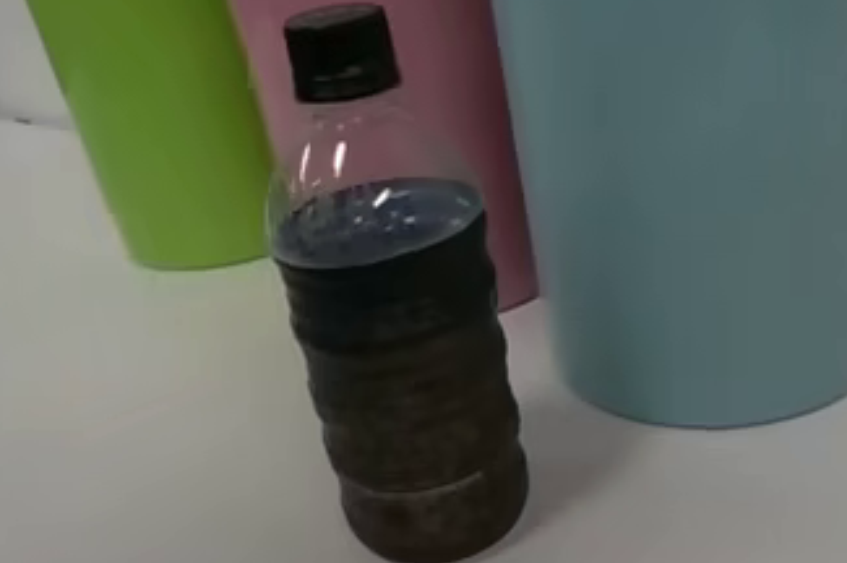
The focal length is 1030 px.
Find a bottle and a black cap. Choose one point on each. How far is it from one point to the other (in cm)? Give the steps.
Bottle: pixel (384, 267), depth ≈ 30.0 cm
Black cap: pixel (337, 53), depth ≈ 28.5 cm
Gap in the image plane ≈ 5.9 cm
Depth gap = 30.0 - 28.5 = 1.5 cm
Distance = √(gap in the image plane² + depth gap²) = √(5.9² + 1.5²) = 6.1 cm
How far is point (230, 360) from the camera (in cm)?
51.5
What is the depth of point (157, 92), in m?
0.55
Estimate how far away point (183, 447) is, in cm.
45.2
